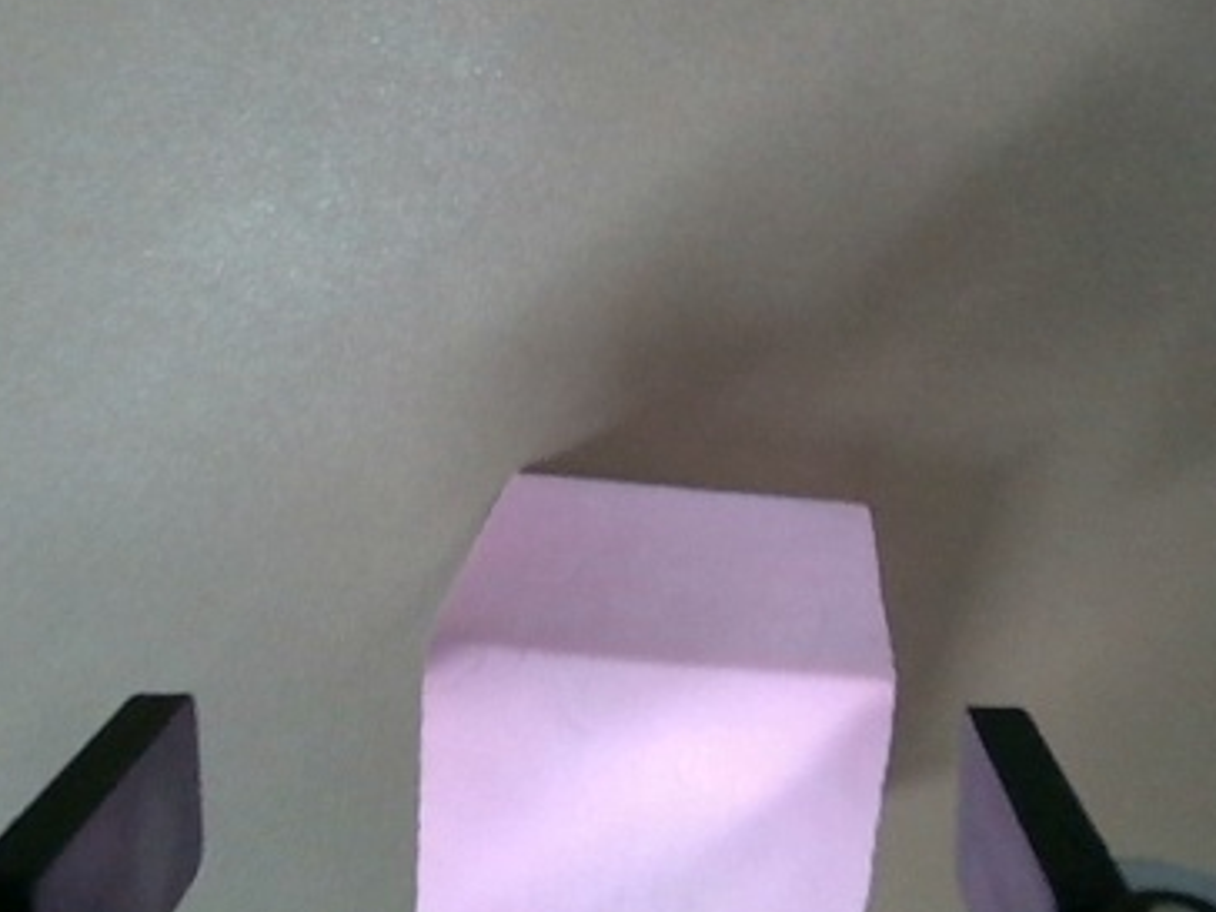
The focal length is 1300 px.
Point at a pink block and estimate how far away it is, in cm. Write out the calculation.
Pixel: (663, 676)
Edge pixels: (422, 738), (881, 786)
Apparent size = sqrt((881 - 422)^2 + (786 - 738)^2) = 462 px
Physical size: about 6.2 cm
Distance from the camera = focal length * physical size / apparent size = 1300 * 6.2 / 462 = 17.4 cm
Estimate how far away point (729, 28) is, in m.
0.209
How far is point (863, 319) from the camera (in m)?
0.218
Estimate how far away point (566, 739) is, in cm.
17.3
